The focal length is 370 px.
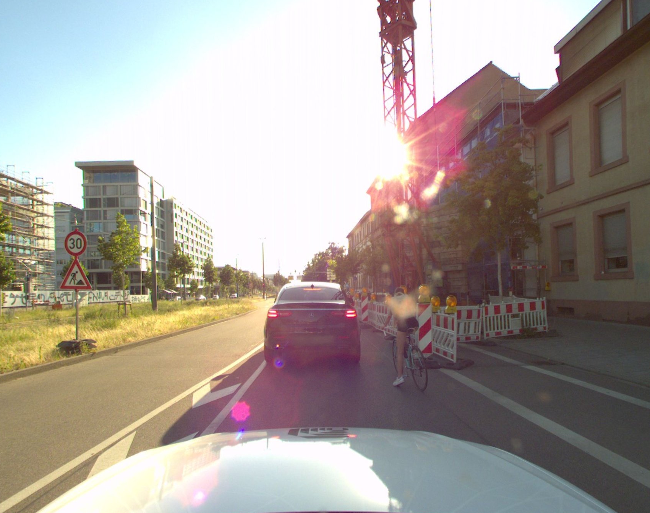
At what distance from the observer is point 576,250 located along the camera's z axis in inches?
553

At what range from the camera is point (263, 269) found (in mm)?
73602

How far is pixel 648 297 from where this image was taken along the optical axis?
11160 mm

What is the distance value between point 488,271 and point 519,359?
378 inches

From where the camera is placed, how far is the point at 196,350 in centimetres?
922

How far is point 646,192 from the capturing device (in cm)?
1134

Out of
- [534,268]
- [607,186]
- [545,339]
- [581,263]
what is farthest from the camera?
[534,268]

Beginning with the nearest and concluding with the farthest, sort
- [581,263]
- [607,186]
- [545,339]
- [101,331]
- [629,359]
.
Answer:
[629,359]
[545,339]
[101,331]
[607,186]
[581,263]

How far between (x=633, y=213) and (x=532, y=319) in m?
4.55

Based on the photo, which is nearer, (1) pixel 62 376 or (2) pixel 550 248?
(1) pixel 62 376

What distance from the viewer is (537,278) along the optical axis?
1619cm

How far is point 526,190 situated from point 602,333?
444cm

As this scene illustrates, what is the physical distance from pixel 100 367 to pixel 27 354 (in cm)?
220

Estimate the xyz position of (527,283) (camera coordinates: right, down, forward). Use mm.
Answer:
(9062, 1246, 16954)

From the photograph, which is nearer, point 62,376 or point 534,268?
point 62,376

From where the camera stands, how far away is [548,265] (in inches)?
597

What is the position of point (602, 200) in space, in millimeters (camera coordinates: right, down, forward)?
(9262, -1783, 12936)

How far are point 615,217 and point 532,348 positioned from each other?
21.7 feet

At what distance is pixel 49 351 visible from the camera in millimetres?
8189

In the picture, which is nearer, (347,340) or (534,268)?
(347,340)

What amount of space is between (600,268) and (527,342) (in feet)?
17.6

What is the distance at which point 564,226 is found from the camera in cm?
1496

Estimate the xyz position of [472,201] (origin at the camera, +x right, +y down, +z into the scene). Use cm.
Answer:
(456, -165, 1192)
